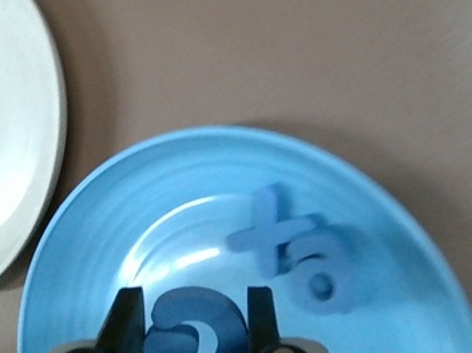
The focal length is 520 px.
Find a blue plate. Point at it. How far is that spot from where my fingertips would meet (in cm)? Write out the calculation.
Where the fingertips would meet: at (194, 313), depth ≈ 16.4 cm
Blue plate: at (155, 219), depth ≈ 24.1 cm
Ahead = object depth − fingertip depth = 24.1 − 16.4 = 7.7 cm
Right of the fingertips ≈ -2.3 cm
Down from the fingertips ≈ -1.6 cm
Distance = √(ahead² + right² + down²) = √(7.7² + (-2.3)² + (-1.6)²) = 8.2 cm
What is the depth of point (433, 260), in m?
0.178
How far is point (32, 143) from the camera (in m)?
0.272
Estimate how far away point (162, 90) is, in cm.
24.8
